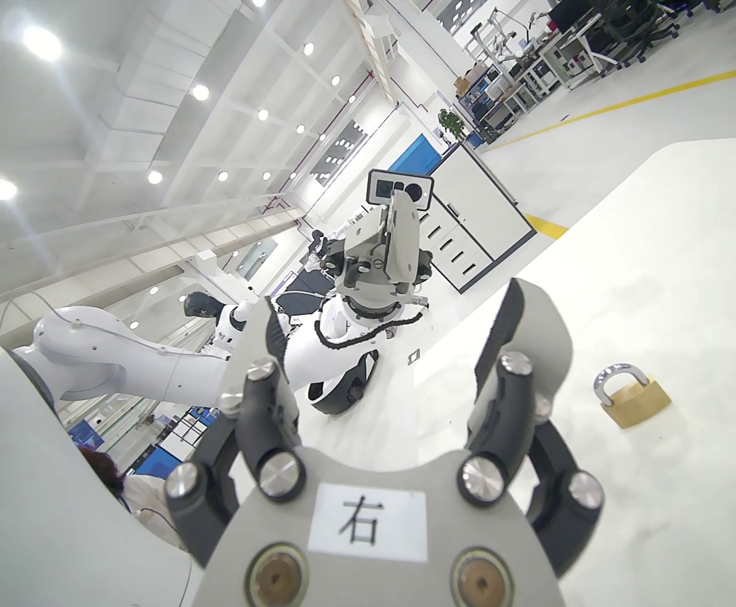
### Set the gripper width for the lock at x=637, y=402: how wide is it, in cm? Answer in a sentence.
The true width of the lock at x=637, y=402 is 4.2cm.

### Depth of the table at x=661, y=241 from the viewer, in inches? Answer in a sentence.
From the viewpoint of this photo, the table at x=661, y=241 is 12.2in away.

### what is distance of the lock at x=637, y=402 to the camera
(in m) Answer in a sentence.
The lock at x=637, y=402 appears at a camera distance of 0.205m.

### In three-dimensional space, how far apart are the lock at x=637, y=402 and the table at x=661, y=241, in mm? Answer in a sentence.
The actual distance between the lock at x=637, y=402 and the table at x=661, y=241 is close to 222mm.

